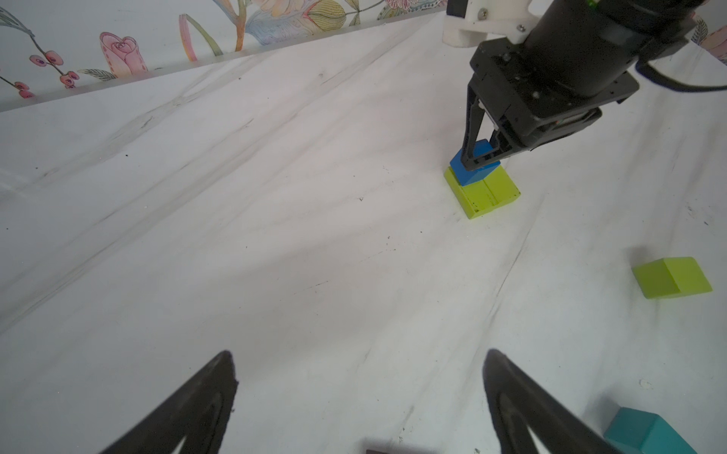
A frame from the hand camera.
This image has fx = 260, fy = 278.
1. How far should the hand move laterally to line up with the teal cube located at [640, 432] in m? Positive means right.
0.206
2. How much do the fingers need to go left or right to get in line with the blue cube located at [465, 177] in m? Use signs: + is right.
0.114
3. Vertically, in the tool's frame, how far is it from the tool tip's line to the blue cube located at [465, 177] in m? Use signs: + is down.
-0.006
4. How far above or below the gripper's pointing line does the teal cube located at [640, 432] sit in the in-hand camera in m? Positive means down.
0.126
5. How far must you still advance to be level with the teal cube located at [640, 432] in m?
0.038
6. How far forward of the tool tip is the blue cube located at [465, 177], along the tool axis in m?
0.196
